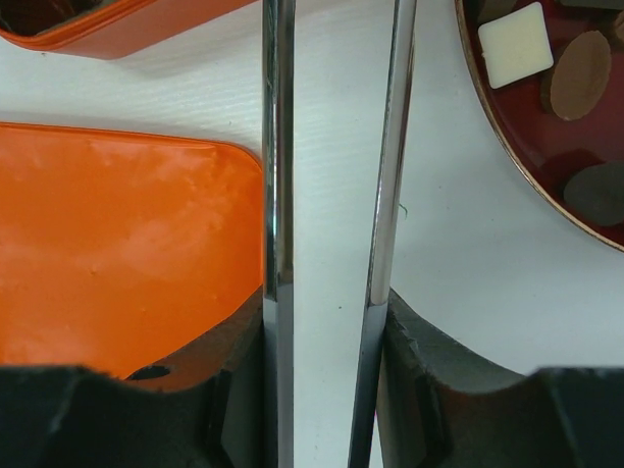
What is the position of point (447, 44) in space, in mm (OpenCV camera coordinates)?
(63, -89, 203)

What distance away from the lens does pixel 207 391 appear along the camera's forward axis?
0.062m

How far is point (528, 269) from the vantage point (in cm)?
23.6

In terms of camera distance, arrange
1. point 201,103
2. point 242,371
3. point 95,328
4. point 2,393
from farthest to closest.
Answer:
1. point 95,328
2. point 201,103
3. point 242,371
4. point 2,393

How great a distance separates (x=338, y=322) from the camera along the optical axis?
25.3 cm

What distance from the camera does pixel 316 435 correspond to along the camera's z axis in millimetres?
280

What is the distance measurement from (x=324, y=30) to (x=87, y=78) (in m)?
0.118

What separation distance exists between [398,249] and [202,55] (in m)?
0.138

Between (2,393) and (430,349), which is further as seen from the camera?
(430,349)

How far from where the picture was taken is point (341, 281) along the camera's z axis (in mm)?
245

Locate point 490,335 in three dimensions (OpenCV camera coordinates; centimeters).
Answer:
(10.4, 5.9, 25.0)

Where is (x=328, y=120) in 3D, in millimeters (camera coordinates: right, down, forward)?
(9, -56, 218)

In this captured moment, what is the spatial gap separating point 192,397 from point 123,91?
0.666ft

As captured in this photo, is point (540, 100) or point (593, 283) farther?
point (593, 283)

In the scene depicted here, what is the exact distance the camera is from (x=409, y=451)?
0.262 feet

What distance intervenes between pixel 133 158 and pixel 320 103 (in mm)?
99

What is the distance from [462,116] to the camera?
0.213 m

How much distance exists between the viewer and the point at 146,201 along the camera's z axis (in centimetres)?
23.4

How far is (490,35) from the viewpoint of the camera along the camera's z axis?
7.22 inches

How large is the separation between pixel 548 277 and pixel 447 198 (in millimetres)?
74

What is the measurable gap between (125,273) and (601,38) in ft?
0.844

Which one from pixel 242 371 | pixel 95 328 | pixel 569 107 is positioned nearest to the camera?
pixel 242 371

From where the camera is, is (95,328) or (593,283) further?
(95,328)
